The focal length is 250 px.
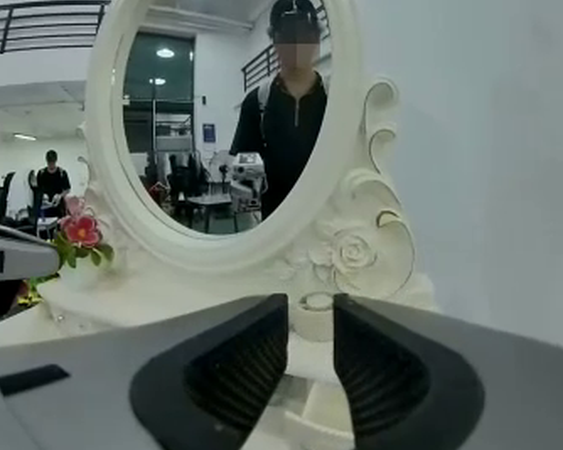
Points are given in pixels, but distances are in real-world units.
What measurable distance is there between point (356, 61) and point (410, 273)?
0.980ft

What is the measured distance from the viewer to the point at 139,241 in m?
0.451

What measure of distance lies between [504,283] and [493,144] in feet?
0.931

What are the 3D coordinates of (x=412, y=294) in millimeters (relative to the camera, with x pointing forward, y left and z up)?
(341, -183, -105)

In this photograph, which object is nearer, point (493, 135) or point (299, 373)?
point (299, 373)

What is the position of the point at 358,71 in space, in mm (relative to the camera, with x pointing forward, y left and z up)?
(279, -98, 195)

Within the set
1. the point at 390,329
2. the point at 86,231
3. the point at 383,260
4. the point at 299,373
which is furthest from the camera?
the point at 86,231

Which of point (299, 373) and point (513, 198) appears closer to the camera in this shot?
point (299, 373)

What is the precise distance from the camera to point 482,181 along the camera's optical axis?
0.417 m

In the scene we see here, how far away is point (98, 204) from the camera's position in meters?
0.475

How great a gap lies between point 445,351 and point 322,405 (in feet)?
0.763

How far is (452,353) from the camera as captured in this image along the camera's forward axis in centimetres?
6.7

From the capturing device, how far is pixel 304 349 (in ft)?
0.990

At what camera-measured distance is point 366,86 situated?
0.923 feet

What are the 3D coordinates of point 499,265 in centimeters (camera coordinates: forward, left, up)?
(41.6, -43.0, -10.1)

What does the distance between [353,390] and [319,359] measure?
0.633 feet

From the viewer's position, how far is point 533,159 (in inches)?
12.73

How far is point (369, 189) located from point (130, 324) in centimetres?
40.2

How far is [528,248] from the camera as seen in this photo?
362 millimetres

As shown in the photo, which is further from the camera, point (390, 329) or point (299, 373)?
point (299, 373)

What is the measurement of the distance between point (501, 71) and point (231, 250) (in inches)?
23.38

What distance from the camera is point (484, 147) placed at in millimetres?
398

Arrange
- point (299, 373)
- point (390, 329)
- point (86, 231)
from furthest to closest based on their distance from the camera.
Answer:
point (86, 231), point (299, 373), point (390, 329)
